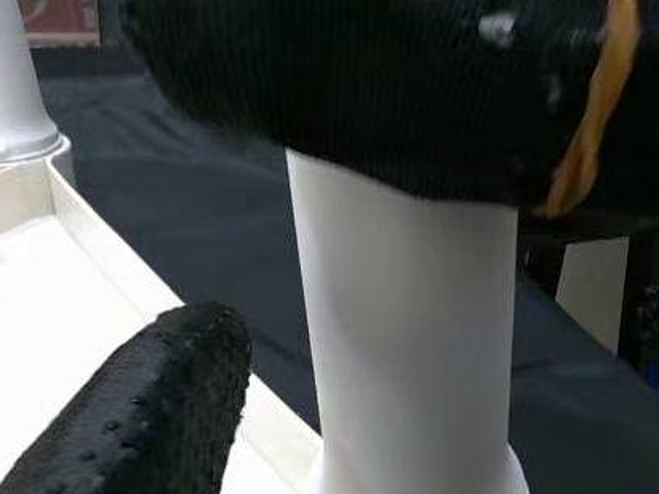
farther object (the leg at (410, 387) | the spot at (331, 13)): The leg at (410, 387).
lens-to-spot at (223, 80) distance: 7.1 cm.
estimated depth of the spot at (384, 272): 10.6 cm.
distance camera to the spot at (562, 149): 6.7 cm.
